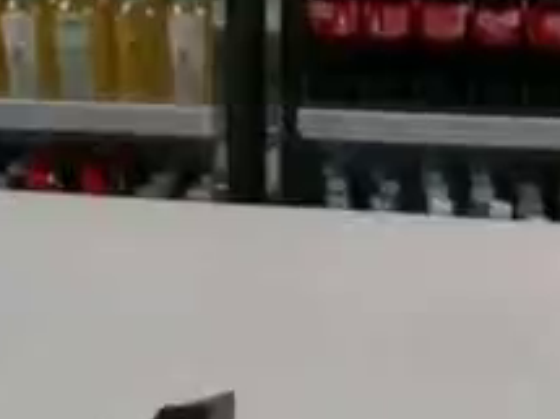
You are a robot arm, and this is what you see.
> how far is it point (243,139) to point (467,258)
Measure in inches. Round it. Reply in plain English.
22 inches
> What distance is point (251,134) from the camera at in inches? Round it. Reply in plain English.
Estimated at 43 inches.
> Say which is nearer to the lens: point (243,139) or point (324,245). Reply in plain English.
Point (324,245).
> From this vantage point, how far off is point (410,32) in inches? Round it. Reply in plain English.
About 45 inches from the camera.
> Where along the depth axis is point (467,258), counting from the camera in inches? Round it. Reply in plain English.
About 23 inches.
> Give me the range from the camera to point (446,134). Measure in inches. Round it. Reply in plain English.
44 inches or so.
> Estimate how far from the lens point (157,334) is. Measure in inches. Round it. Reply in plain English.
19 inches or so.
